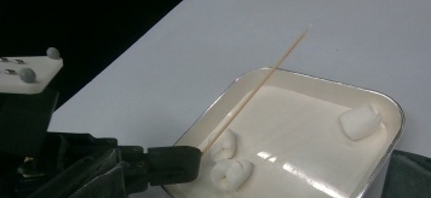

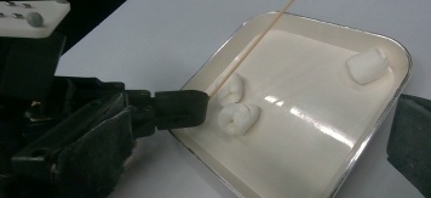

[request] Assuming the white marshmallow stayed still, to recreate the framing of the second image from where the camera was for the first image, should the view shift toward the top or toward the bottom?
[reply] toward the bottom
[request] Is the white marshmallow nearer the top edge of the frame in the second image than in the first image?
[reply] yes
